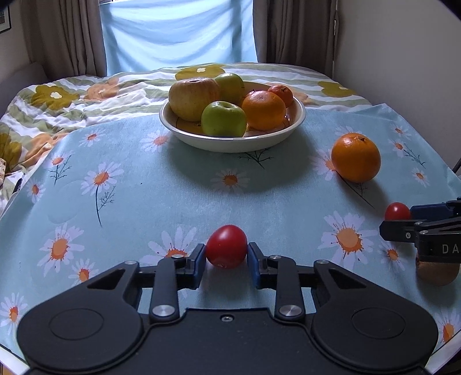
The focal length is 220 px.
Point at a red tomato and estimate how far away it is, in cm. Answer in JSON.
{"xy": [227, 246], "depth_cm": 14.3}
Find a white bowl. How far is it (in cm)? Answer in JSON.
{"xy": [230, 142], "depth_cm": 21.9}
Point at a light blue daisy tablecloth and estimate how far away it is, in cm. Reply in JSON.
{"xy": [143, 202], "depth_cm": 21.1}
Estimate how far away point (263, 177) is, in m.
0.229
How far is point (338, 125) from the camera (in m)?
0.306
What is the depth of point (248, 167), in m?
0.239
